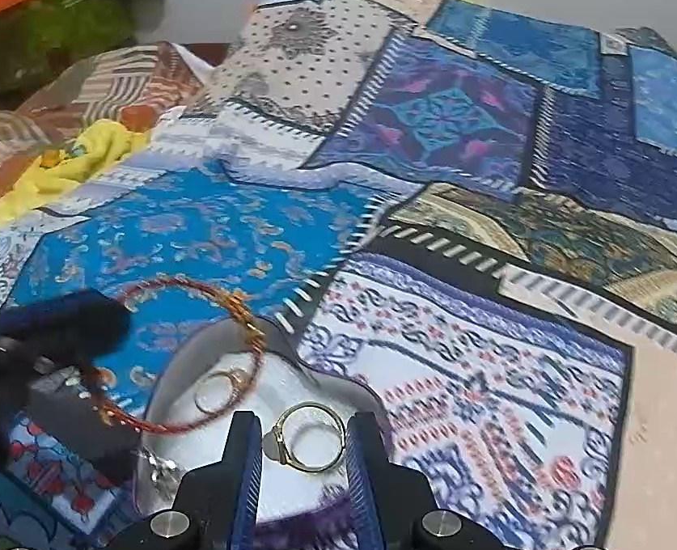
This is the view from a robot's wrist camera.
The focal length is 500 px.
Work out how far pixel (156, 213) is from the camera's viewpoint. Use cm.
33.1 cm from the camera.
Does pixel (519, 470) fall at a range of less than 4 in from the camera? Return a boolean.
false
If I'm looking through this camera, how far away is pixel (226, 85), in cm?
The depth is 58.8 cm.
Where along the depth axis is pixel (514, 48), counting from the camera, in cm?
Its depth is about 64.5 cm.
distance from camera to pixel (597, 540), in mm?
It's about 171 mm away.
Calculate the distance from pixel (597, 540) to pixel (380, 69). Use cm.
approx 53.4 cm
